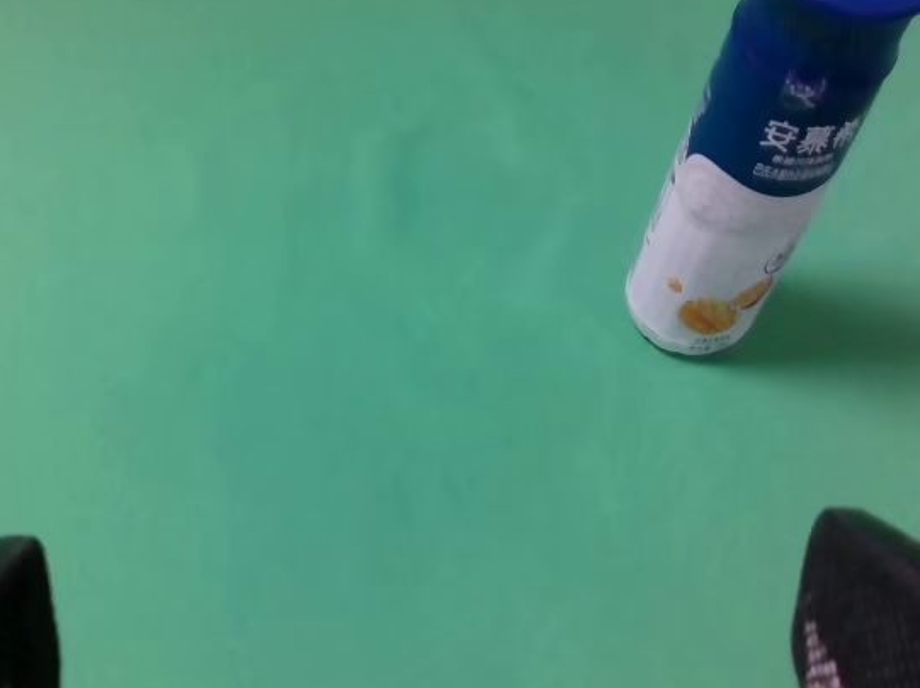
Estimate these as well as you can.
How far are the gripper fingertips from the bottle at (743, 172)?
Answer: About 21.1 cm from the bottle at (743, 172).
